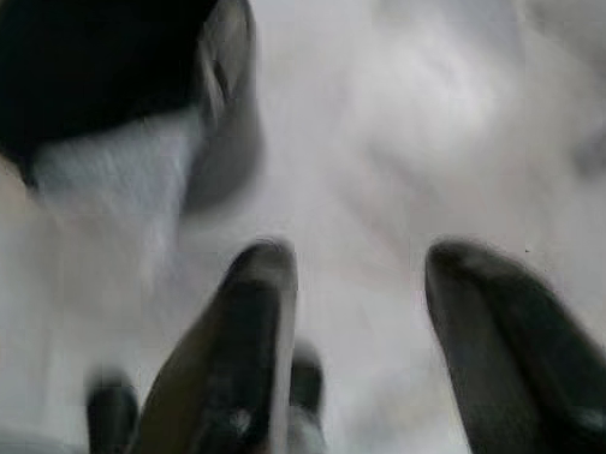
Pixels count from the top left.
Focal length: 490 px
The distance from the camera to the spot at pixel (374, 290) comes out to 69.3 cm.
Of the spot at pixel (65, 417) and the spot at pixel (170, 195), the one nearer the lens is the spot at pixel (170, 195).
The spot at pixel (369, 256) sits 70.1 cm from the camera.
